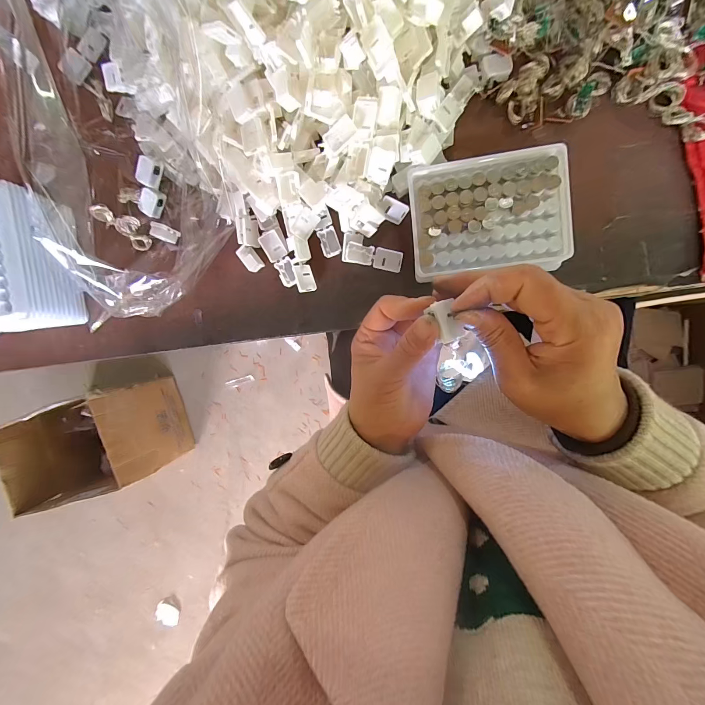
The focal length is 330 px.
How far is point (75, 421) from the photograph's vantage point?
92.1 centimetres

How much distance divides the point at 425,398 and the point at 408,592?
0.13 m

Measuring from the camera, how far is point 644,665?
123 millimetres

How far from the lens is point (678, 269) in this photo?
29.3 centimetres

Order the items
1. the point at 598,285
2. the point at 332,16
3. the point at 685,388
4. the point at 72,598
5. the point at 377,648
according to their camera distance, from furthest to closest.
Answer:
the point at 72,598
the point at 685,388
the point at 598,285
the point at 332,16
the point at 377,648

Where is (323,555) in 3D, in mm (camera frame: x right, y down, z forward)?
(-19, 131, 211)

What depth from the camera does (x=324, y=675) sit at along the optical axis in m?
0.16

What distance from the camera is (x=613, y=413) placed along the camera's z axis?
19.8cm

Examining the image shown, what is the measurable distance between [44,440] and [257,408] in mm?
666

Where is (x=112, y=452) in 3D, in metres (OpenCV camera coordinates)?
(-0.637, 0.264, 0.866)

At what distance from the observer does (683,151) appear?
28.5 cm

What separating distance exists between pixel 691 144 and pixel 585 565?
35.9 cm

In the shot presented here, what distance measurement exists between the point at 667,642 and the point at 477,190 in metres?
0.29

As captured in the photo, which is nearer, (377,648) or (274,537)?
(377,648)

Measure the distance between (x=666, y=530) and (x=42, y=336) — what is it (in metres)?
0.58

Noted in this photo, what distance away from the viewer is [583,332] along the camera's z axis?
165mm

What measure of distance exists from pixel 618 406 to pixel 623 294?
0.16 m

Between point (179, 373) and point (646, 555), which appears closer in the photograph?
point (646, 555)

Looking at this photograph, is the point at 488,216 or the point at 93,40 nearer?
the point at 488,216

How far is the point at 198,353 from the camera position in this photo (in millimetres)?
1114

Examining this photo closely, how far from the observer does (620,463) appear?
0.21 meters

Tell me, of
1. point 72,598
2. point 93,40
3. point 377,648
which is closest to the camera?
point 377,648

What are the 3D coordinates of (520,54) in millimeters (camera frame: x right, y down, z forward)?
(149, -263, 288)
